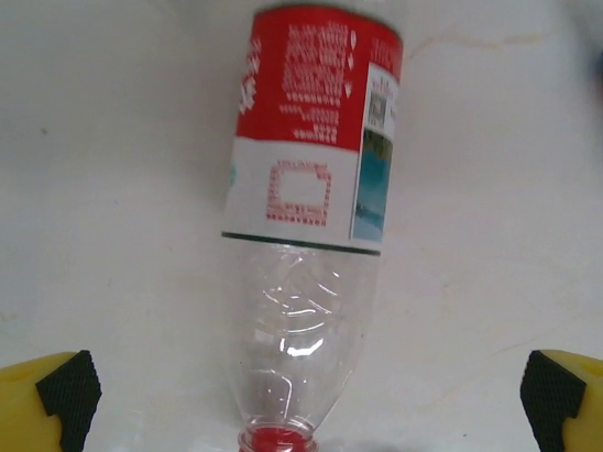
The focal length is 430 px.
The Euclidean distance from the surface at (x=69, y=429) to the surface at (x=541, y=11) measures 28 cm.
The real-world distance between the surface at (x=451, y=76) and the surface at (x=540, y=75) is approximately 5 cm.
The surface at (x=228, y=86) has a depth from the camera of 21 cm.
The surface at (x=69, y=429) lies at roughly 9 cm from the camera.
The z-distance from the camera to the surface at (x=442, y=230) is 22 cm.
